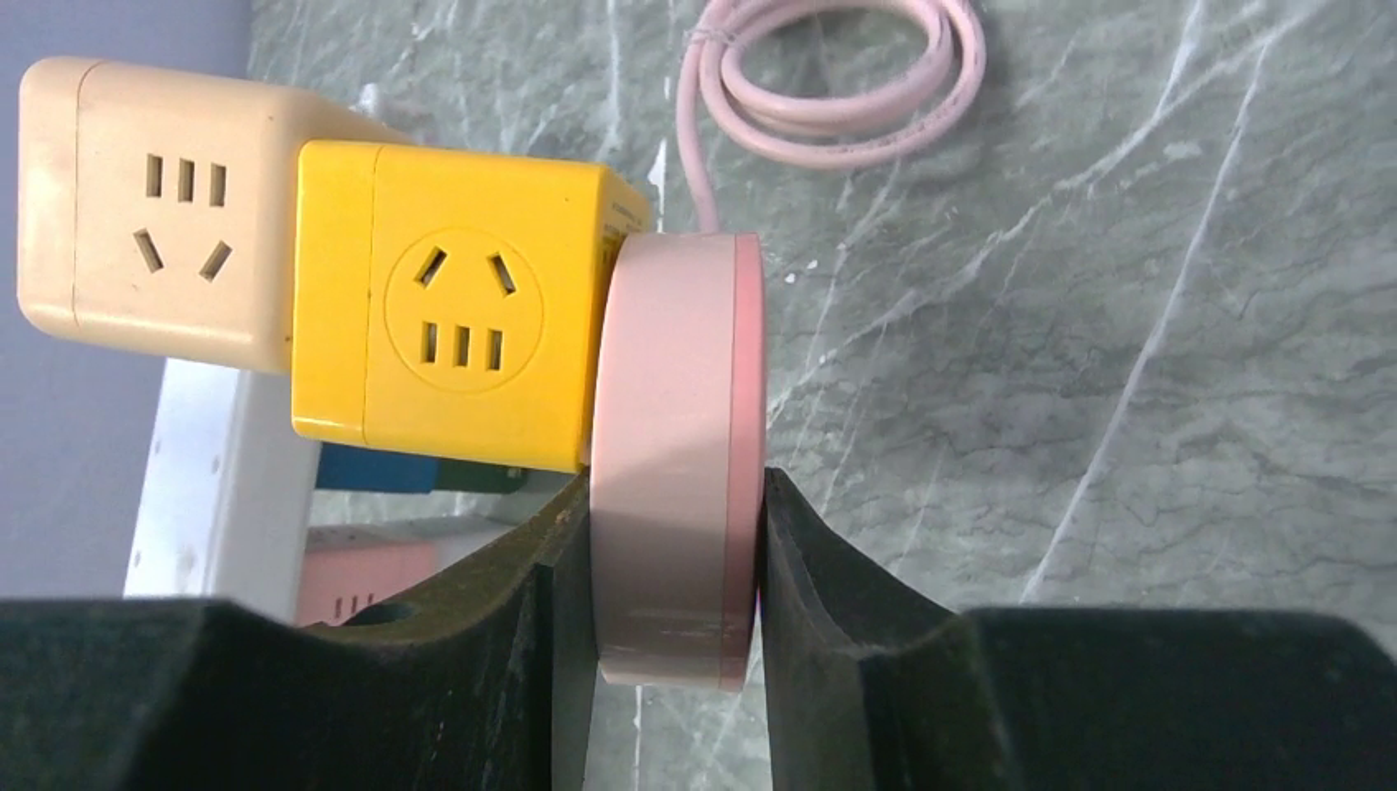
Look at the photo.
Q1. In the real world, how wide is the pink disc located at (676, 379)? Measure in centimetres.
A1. approximately 2.9 centimetres

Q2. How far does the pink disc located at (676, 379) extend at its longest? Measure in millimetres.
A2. approximately 83 millimetres

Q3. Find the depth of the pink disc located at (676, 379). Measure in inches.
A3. approximately 4.7 inches

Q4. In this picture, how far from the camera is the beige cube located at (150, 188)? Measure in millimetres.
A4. approximately 134 millimetres

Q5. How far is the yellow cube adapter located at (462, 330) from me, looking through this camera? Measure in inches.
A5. approximately 5.2 inches

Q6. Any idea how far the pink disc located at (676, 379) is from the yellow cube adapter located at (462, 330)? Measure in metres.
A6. approximately 0.043 metres

